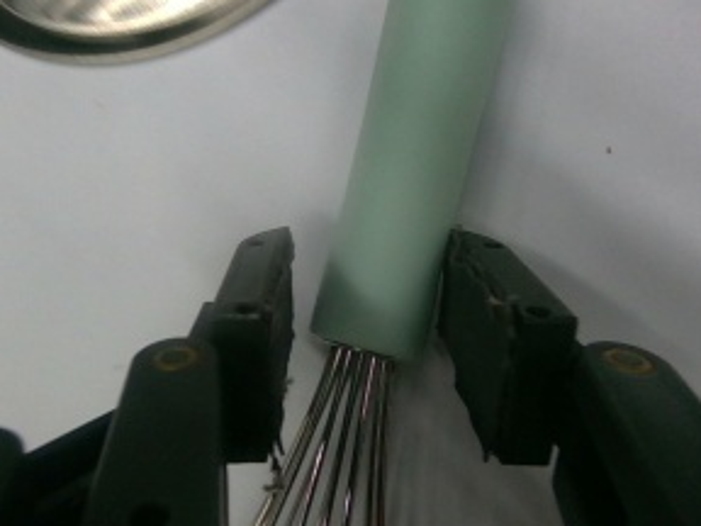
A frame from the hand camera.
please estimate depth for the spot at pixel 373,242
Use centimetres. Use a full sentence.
The camera is separated from the spot at pixel 373,242 by 9.2 centimetres.
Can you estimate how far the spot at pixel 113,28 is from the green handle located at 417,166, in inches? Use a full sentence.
distance from the green handle located at 417,166 to the spot at pixel 113,28 is roughly 3.7 inches
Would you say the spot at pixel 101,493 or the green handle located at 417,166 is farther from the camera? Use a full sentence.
In this photo, of the spot at pixel 101,493 and the green handle located at 417,166, the more distant one is the green handle located at 417,166.
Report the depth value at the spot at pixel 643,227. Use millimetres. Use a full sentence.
The distance from the camera to the spot at pixel 643,227 is 114 millimetres.
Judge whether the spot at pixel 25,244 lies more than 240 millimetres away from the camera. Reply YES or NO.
NO
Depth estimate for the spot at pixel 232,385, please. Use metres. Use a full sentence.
From where the picture was taken, the spot at pixel 232,385 is about 0.072 metres away.
